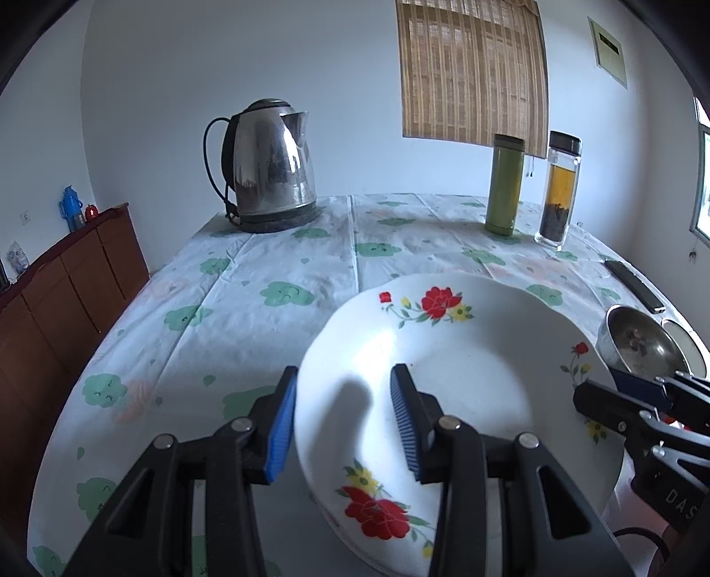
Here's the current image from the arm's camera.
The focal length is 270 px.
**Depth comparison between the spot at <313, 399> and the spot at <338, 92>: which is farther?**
the spot at <338, 92>

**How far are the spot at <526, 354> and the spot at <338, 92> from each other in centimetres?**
172.2 cm

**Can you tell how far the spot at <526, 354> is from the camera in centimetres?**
14.5 cm

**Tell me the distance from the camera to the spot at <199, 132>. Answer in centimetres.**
133.2 cm

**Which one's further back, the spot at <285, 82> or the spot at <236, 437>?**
the spot at <285, 82>

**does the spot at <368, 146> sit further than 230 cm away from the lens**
nope

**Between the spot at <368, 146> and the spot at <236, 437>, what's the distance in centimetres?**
174.5 cm

